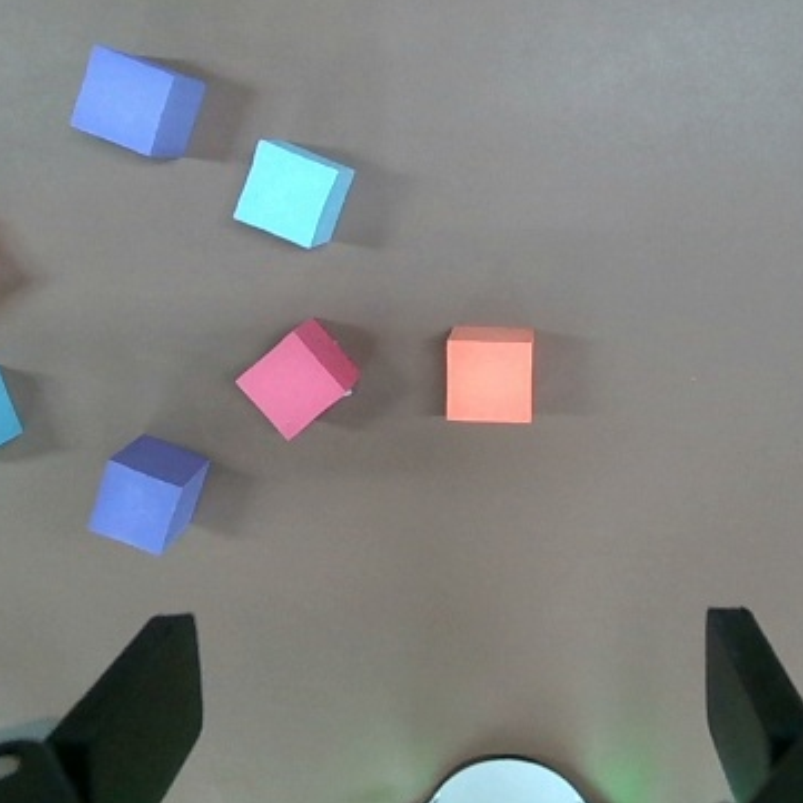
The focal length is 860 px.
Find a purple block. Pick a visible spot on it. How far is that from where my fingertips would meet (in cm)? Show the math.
Where the fingertips would meet: at (453, 626), depth ≈ 16.4 cm
Purple block: at (152, 486), depth ≈ 64.3 cm
Ahead = object depth − fingertip depth = 64.3 − 16.4 = 47.9 cm
Right of the fingertips ≈ -25.7 cm
Down from the fingertips ≈ 7.0 cm
Total distance = √(ahead² + right² + down²) = √(47.9² + (-25.7)² + 7.0²) = 54.8 cm
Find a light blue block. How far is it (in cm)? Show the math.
Position in the image: (294, 192)
Opposite edges: (278, 236), (309, 152)
Apparent size = √((309 − 278)² + (236 − 152)²) = 90 px
Physical size ≈ 6.2 cm
Depth = focal length × physical size ÷ apparent size = 860 × 6.2 ÷ 90 = 59.2 cm
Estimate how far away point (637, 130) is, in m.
0.644
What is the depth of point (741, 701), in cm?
12.5
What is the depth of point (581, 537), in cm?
70.3
